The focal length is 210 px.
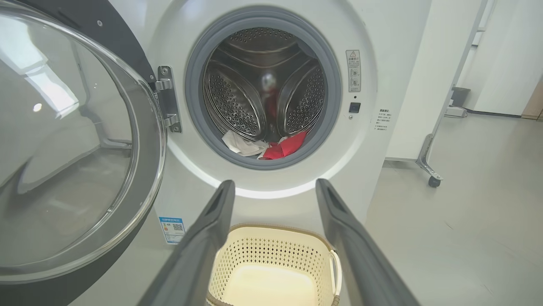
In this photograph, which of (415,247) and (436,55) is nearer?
(415,247)

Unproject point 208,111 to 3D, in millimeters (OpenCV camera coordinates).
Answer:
(-152, -122, 494)

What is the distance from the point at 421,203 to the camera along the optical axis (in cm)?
92.5

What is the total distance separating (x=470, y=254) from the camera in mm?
682

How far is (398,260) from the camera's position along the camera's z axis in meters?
0.657

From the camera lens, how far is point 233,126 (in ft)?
1.984

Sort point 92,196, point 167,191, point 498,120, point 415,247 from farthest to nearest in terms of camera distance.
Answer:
point 498,120 → point 415,247 → point 167,191 → point 92,196

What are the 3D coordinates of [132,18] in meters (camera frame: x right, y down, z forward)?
(-0.254, -0.264, 0.364)

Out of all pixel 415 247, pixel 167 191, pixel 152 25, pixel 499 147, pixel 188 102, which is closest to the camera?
pixel 152 25

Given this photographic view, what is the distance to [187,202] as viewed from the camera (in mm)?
554

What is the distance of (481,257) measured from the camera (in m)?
0.672

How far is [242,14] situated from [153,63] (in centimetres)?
19.9

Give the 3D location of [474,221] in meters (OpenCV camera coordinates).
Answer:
(0.844, 0.242, 0.832)

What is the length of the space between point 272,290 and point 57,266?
1.575 ft

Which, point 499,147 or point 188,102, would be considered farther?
point 499,147

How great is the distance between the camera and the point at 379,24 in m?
0.366

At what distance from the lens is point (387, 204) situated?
0.908 meters

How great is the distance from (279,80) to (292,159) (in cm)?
31.1

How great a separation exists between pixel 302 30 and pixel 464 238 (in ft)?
3.024

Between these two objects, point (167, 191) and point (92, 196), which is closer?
point (92, 196)

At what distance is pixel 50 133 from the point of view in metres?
0.230

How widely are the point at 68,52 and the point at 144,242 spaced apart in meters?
0.612

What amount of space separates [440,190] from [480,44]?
2.558 m
